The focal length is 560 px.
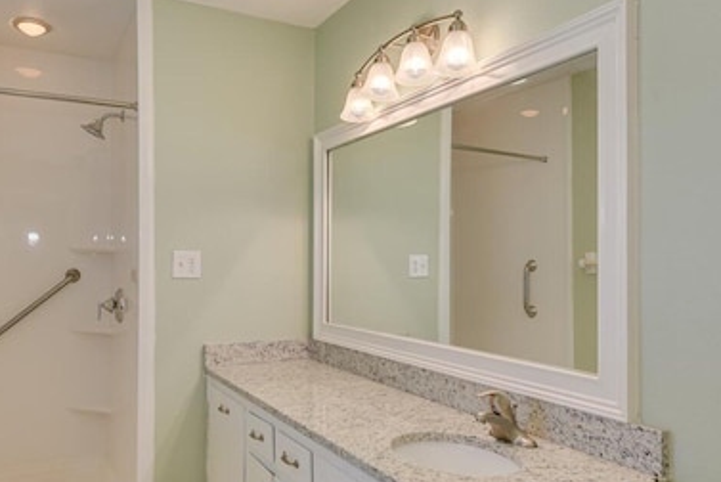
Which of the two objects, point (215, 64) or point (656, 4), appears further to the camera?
point (215, 64)

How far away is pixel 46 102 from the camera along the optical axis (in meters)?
3.04

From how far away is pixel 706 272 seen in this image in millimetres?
1182

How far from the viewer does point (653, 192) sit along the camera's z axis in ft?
4.22

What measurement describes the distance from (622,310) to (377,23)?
1.49 meters

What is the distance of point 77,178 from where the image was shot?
10.2ft

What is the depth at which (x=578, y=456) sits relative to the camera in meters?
1.35

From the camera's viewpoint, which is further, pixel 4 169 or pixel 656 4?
pixel 4 169

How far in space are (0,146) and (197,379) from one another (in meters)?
1.77

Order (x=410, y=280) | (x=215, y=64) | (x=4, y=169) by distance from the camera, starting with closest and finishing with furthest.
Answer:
(x=410, y=280) < (x=215, y=64) < (x=4, y=169)

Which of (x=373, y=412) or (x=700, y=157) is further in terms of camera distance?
(x=373, y=412)

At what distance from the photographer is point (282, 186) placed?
8.56 ft

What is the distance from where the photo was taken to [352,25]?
2.42 m

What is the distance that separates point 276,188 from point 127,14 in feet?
3.47

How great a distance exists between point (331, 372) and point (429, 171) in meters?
0.92

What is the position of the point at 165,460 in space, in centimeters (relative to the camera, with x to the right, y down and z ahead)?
(-83, 92, 231)

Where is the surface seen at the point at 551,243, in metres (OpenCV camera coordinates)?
(0.52, 0.01, 1.57)

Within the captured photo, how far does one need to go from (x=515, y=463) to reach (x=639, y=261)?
1.79ft

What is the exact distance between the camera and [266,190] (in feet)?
8.43

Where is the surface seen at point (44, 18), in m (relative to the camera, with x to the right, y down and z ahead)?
(-1.48, -1.04, 2.55)

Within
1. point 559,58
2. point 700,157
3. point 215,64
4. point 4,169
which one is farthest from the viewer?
point 4,169

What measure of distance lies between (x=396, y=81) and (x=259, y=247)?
972mm

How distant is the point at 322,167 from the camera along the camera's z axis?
2.58 meters
